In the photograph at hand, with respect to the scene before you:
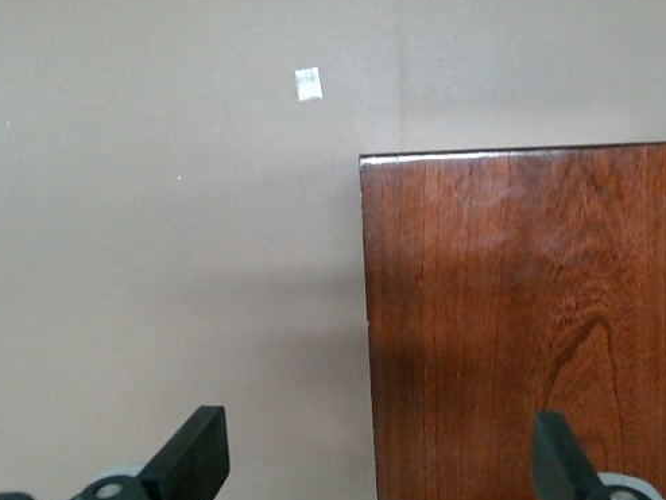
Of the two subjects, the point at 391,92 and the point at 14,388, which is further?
the point at 14,388

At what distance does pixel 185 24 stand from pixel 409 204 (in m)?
0.337

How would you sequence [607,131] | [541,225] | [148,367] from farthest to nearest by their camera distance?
[148,367] → [607,131] → [541,225]

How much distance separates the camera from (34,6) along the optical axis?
1.788 feet

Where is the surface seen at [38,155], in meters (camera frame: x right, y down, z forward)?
(-0.305, -0.098, 0.570)

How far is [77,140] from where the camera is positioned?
0.563m

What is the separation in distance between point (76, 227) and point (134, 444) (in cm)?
25.5

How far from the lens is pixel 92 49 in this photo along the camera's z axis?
21.50 inches

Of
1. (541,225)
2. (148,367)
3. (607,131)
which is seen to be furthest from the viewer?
(148,367)

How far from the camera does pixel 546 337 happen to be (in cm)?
34.3

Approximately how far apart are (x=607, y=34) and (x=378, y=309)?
0.376m

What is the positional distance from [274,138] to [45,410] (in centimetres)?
40.9

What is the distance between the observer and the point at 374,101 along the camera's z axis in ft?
1.735

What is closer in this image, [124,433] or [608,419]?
[608,419]

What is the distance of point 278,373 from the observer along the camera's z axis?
0.582 metres

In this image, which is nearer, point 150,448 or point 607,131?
point 607,131

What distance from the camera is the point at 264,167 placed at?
0.549 metres

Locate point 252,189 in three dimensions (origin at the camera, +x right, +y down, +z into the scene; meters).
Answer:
(-0.082, -0.063, 0.554)

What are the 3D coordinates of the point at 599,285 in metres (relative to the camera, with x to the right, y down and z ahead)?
(0.178, 0.023, 0.334)

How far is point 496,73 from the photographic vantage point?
51.2cm

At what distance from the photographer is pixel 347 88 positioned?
529mm

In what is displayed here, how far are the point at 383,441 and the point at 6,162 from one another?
486mm

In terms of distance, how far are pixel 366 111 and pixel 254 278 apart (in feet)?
0.690
